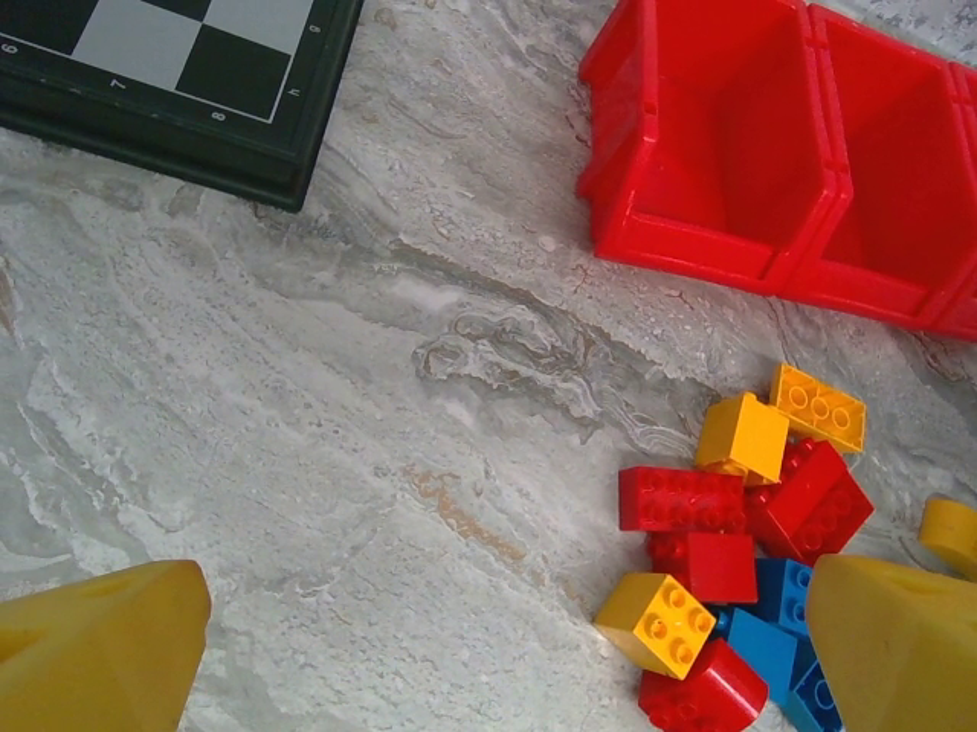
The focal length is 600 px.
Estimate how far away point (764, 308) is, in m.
0.387
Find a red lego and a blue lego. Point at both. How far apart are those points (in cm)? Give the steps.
Red lego: pixel (663, 499), depth ≈ 29.9 cm
Blue lego: pixel (782, 578), depth ≈ 29.0 cm
Difference across the image ≈ 6.7 cm
Depth difference = 29.9 - 29.0 = 0.9 cm
Total distance = √(difference across the image² + depth difference²) = √(6.7² + 0.9²) = 6.8 cm
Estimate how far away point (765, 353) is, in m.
0.377
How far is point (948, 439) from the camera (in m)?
0.409
